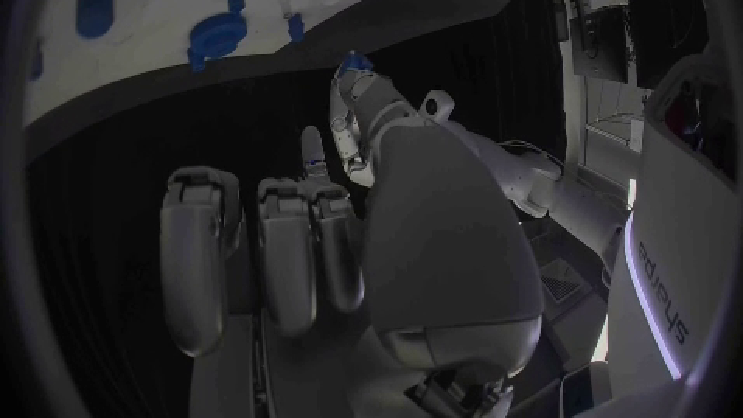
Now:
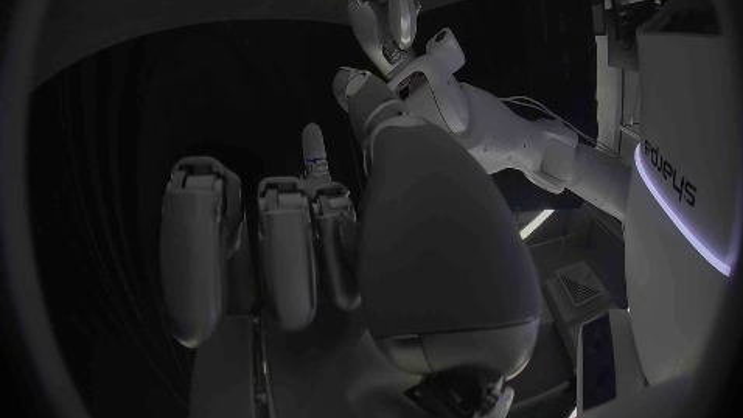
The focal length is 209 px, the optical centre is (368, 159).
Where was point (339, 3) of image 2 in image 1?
[282, 59]
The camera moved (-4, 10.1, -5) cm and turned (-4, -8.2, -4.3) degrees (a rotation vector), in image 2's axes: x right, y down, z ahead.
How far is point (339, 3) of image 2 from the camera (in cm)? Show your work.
Match in image 1: (282, 59)
Lens distortion: too large to triangulate
Depth by eye ≈ 47.0 cm
